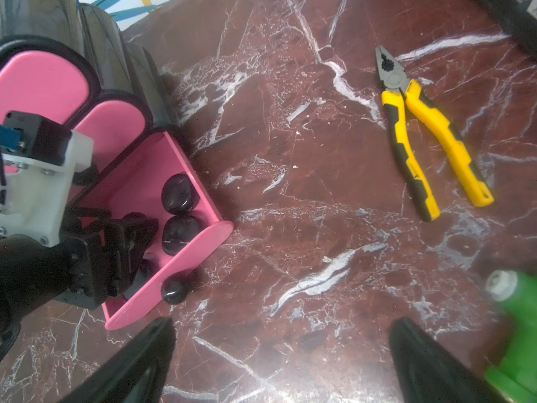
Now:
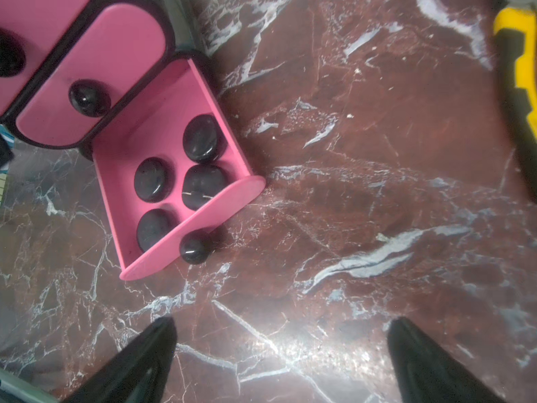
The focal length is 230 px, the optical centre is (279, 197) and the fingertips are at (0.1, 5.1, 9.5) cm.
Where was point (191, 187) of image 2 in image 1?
[170, 236]
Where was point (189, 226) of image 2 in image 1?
[169, 270]
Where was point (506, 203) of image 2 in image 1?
[406, 222]
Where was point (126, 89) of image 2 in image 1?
[111, 160]
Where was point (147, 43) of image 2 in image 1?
[130, 124]
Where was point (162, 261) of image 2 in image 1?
[145, 306]
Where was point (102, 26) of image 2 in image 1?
[94, 117]
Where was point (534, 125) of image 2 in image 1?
[411, 168]
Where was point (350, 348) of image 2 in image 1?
[311, 357]
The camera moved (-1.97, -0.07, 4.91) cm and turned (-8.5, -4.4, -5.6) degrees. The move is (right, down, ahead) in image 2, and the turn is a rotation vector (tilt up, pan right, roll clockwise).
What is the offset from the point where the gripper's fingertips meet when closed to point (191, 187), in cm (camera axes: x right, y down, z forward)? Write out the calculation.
Match in image 1: (170, 236)
Lens distortion: small
Corrected for the turn = (170, 236) rotated by (8.5, 4.4, 5.6) degrees = (190, 191)
Disparity in y = 191 - 187 = 4 px, too small to triangulate
Depth by eye ~ 22.5 cm
Right of the camera = (x - centre x) * depth / focal length = (191 - 279) * 22.5 / 230 = -8.6 cm
Down from the camera = (y - centre y) * depth / focal length = (187 - 197) * 22.5 / 230 = -1.0 cm
From the fingertips = (right, down, depth) - fingertips = (-8.6, -1.0, 22.5) - (0.1, 5.1, 9.5) = (-8.7, -6.1, 13.0) cm
Between the fingers? no
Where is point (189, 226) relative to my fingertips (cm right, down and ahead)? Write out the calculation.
Match in image 1: (169, 270)
Lens distortion: small
Corrected for the turn = (169, 270) rotated by (8.5, 4.4, 5.6) degrees = (188, 223)
Disparity in y = 223 - 226 = -3 px, too small to triangulate
Depth by eye ~ 20.6 cm
Right of the camera ~ -8.1 cm
Down from the camera ~ 2.4 cm
From the fingertips = (right, down, depth) - fingertips = (-8.1, 2.4, 20.6) - (0.1, 5.1, 9.5) = (-8.2, -2.7, 11.1) cm
Between the fingers? no
